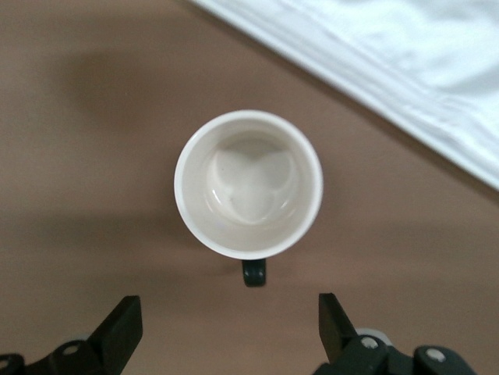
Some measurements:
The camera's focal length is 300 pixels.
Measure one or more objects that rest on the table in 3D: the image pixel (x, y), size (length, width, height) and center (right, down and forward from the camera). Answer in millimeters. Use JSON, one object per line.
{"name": "white mug", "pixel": [248, 184], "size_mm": [102, 99, 79], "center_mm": [2, -4, 240]}

